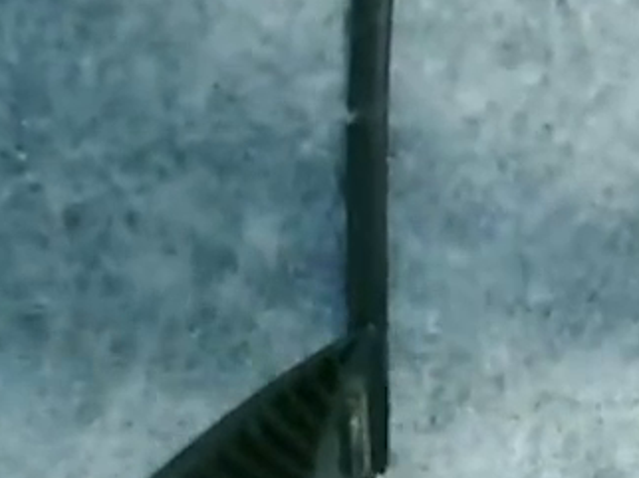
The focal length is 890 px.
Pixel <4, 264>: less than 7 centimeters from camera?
no

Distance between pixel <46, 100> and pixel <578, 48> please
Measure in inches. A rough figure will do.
Straight line: 3 inches.

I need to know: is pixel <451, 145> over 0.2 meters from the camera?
no

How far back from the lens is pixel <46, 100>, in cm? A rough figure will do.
Pixel <46, 100> sits about 13 centimeters away.

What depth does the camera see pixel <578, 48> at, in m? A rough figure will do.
Looks like 0.12 meters.

